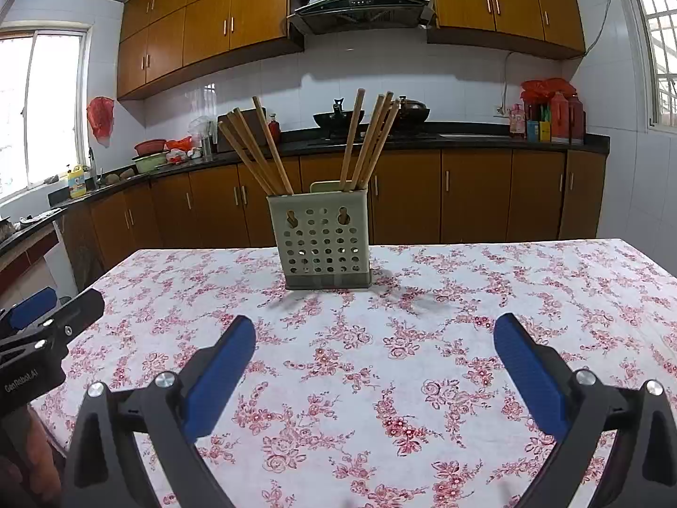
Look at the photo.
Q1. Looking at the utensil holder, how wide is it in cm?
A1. Around 13 cm across.

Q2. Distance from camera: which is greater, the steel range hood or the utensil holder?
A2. Looks like the steel range hood.

